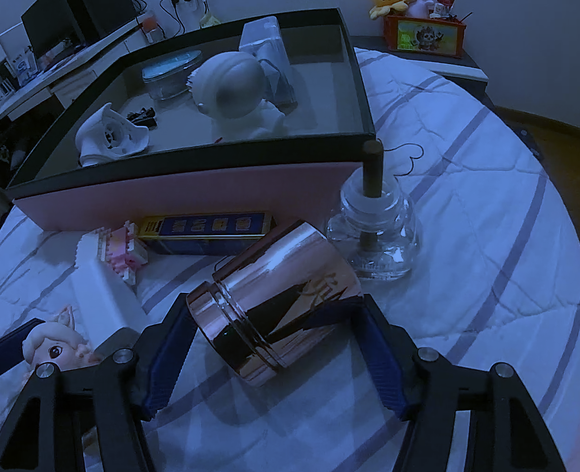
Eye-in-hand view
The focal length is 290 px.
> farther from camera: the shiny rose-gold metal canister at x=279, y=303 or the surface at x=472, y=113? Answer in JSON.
{"answer": "surface at x=472, y=113"}
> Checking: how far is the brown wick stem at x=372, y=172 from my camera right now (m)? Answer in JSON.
{"answer_m": 0.088}
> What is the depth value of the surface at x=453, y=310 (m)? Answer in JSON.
{"answer_m": 0.114}
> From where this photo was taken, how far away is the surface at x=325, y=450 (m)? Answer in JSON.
{"answer_m": 0.091}
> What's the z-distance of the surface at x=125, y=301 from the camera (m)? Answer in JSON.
{"answer_m": 0.122}
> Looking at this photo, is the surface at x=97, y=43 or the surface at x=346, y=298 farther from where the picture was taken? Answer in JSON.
{"answer": "surface at x=97, y=43"}
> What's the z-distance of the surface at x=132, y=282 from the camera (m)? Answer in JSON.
{"answer_m": 0.147}
